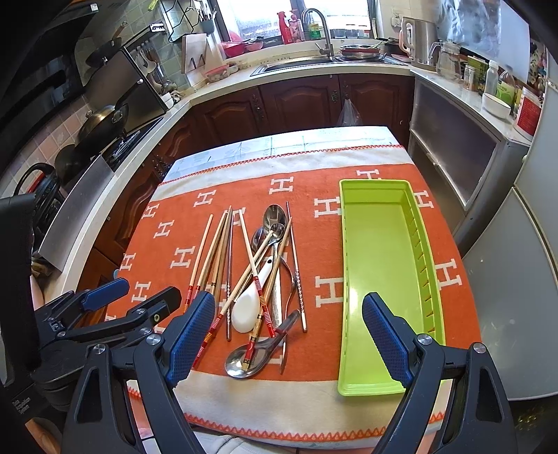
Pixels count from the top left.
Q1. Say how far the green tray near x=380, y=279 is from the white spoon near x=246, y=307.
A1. roughly 7.4 inches

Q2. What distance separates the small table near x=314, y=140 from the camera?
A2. It's 20.2 inches away.

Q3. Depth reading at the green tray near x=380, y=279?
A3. The green tray near x=380, y=279 sits about 10.9 inches away.

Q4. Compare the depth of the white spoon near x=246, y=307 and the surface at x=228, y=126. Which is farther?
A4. The surface at x=228, y=126 is the farther one.

